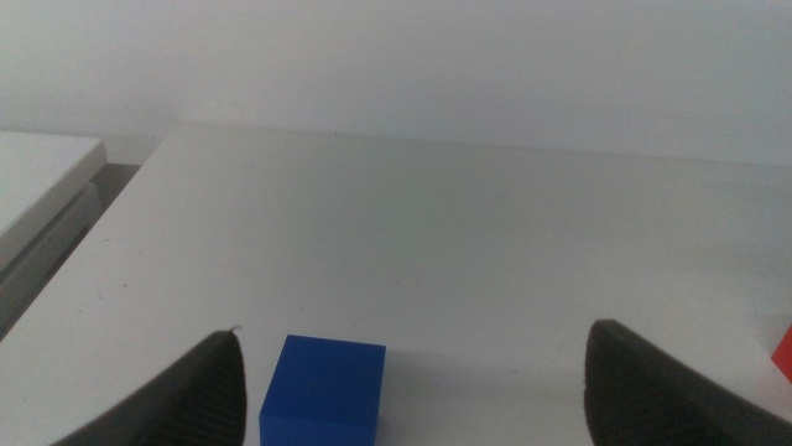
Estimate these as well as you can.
- jaw alignment to the small matte blue cube: left by 39 millimetres, down by 98 millimetres
- estimated depth of the small matte blue cube: 250 millimetres
